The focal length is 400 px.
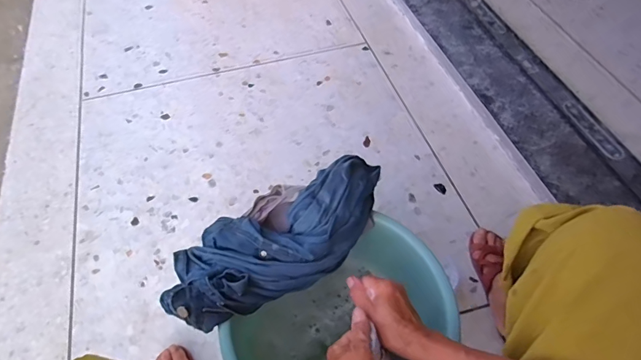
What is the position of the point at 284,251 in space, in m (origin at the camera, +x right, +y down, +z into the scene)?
(-0.050, 0.097, 0.551)

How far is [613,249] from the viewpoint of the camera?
43.4 centimetres

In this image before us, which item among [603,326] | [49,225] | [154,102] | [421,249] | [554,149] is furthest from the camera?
[154,102]

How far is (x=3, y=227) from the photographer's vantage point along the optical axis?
938 millimetres

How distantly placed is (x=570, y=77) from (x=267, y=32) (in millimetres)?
950

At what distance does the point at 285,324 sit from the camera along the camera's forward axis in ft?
2.280

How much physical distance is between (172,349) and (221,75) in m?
0.793

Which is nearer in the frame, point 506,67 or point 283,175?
point 283,175

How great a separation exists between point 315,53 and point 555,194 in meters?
0.779

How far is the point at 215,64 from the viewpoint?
4.113ft

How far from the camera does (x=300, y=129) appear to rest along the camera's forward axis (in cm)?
111.6

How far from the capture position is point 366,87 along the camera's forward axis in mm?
1199

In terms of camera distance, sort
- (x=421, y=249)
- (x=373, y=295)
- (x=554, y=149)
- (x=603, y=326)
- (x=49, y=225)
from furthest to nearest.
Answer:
(x=554, y=149)
(x=49, y=225)
(x=421, y=249)
(x=373, y=295)
(x=603, y=326)

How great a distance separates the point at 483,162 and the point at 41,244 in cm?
110.8

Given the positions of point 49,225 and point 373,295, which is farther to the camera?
point 49,225

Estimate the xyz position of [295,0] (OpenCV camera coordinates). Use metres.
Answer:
(-0.095, -0.659, 1.440)

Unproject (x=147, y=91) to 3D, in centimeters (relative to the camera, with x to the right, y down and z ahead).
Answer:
(-53.1, -27.3, 118.5)

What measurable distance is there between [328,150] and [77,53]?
3.059ft

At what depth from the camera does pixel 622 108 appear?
1.200m

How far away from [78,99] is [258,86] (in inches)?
21.64

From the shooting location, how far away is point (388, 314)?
493 millimetres

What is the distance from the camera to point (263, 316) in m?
0.692
